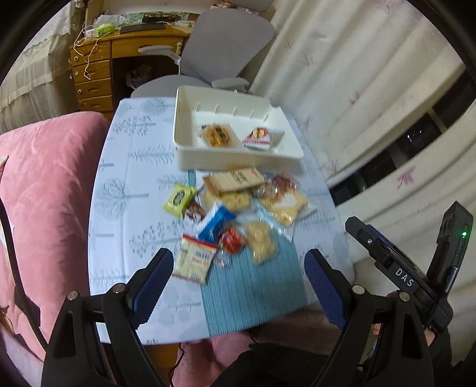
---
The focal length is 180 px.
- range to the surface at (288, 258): 39.2 centimeters.
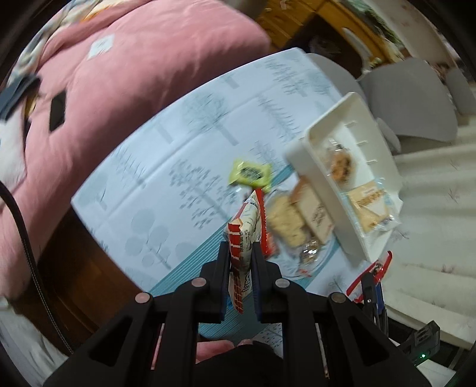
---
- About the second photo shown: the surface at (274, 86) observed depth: 33.5 centimeters.
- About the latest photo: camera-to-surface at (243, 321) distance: 30.6 centimeters.
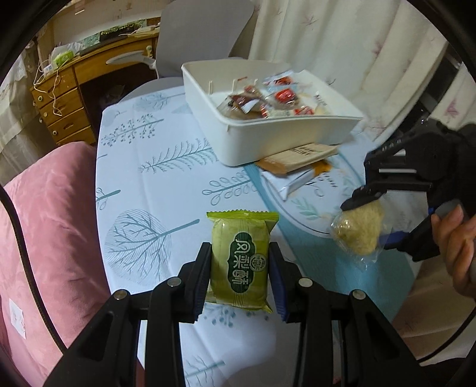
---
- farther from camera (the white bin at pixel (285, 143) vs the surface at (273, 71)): The surface at (273, 71).
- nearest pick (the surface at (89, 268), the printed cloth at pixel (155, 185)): The printed cloth at pixel (155, 185).
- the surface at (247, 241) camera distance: 11.0 centimeters.
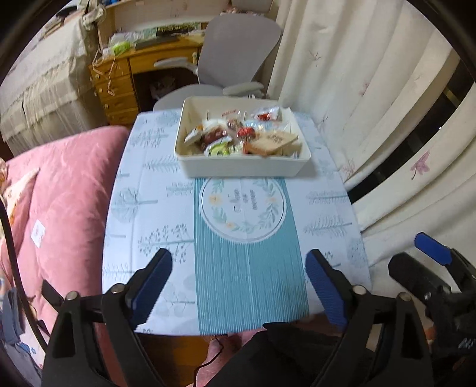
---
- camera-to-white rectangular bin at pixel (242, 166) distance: 40.8 centimeters.
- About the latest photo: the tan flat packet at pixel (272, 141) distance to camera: 40.5 centimeters.
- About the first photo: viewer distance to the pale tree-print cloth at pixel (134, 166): 36.6 centimeters.
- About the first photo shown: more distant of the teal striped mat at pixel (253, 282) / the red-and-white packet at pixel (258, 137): The red-and-white packet.
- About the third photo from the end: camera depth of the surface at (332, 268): 36.8 centimeters.
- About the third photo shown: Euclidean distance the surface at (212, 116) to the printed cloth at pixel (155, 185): 11.9 centimeters.
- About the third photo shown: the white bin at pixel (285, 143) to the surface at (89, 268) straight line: 50.5 centimeters.
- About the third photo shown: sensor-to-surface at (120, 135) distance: 27.5 centimeters.
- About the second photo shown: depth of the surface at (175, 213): 27.9 centimeters.
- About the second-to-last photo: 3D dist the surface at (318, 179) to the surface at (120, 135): 36.1 centimeters.
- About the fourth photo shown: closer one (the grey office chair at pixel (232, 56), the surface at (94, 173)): The surface at (94, 173).
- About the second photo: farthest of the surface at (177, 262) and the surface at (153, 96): The surface at (153, 96).
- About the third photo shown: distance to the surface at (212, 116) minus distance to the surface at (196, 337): 5.8 centimeters.
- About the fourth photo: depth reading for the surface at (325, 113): 53.9 centimeters.
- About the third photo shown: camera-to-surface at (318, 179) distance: 28.4 centimeters.
